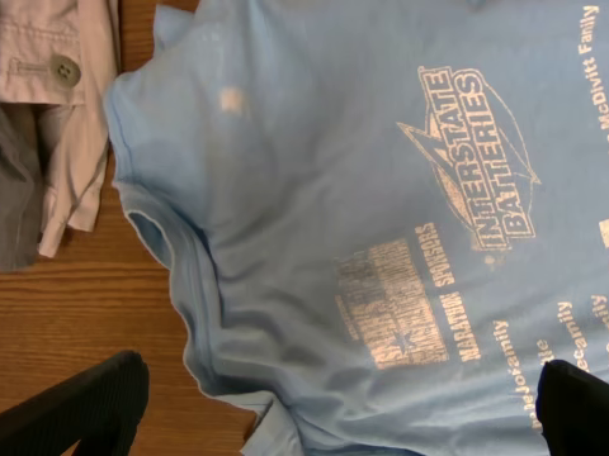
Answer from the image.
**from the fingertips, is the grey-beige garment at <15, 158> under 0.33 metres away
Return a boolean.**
True

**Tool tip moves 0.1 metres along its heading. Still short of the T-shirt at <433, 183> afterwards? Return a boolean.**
True

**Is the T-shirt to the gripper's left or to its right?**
Right.

